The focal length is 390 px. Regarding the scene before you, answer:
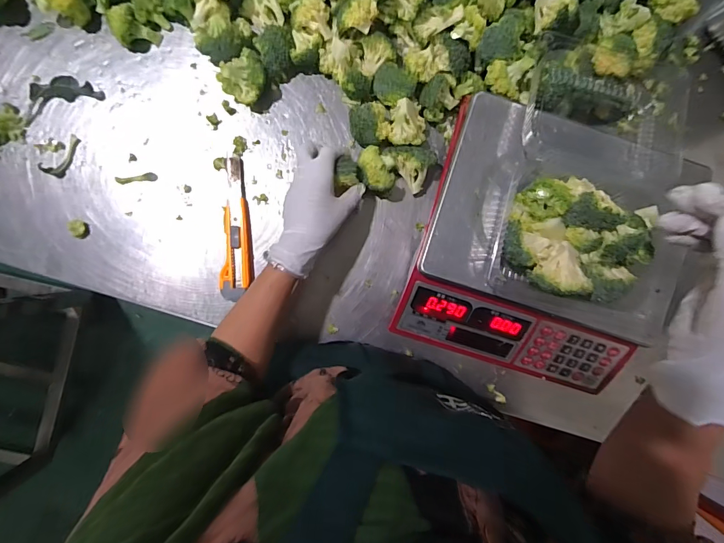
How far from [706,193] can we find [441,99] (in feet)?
1.052

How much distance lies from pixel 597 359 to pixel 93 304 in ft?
4.406

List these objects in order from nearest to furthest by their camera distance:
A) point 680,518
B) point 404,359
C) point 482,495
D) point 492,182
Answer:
point 482,495 < point 680,518 < point 492,182 < point 404,359

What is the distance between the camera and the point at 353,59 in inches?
20.88

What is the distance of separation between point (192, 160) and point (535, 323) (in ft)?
1.647

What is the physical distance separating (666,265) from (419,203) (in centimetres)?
30.3

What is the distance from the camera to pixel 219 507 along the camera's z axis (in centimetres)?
22.9

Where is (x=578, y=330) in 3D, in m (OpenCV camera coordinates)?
(0.267, 0.072, 0.483)

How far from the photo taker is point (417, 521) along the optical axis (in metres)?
0.240

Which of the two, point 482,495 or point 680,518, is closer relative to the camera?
point 482,495

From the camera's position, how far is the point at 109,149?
533 mm

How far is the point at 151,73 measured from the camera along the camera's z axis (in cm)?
53.9

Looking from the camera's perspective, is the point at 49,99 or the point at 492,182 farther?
the point at 49,99

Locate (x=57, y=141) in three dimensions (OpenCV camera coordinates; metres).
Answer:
(-0.412, -0.176, 0.531)

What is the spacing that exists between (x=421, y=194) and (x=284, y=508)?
422mm

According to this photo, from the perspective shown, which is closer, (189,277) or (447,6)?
(447,6)

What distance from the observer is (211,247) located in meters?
0.548

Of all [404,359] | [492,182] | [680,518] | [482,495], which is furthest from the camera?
[404,359]

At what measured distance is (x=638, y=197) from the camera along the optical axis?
0.416 metres

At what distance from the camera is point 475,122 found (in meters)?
0.450

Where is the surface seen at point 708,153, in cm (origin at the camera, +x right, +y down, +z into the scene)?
(49.5, -16.9, 56.1)

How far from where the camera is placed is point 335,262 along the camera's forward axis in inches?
23.35

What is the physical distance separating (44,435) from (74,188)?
41.62 inches
